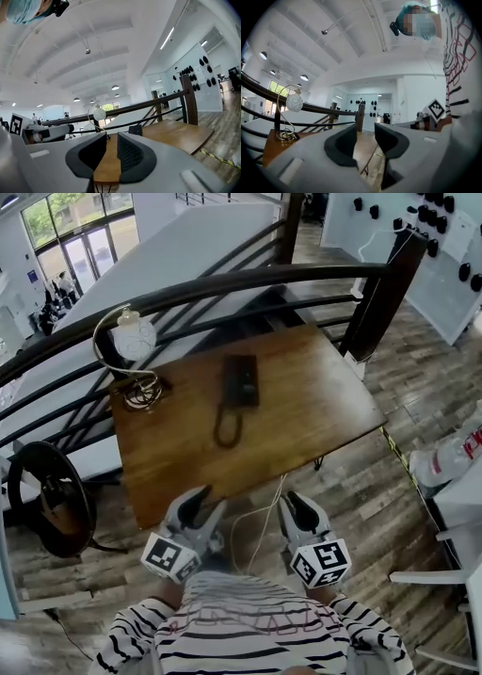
1. From the camera's point of view, is the phone at (135, 130) more than 3.7 feet away? Answer in JSON.
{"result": false}
2. Range to point (80, 86)? Give it in feet. Answer in JSON.
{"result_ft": 17.0}
3. Quick one: depth of point (52, 88)? Give it in feet. Answer in JSON.
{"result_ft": 12.5}
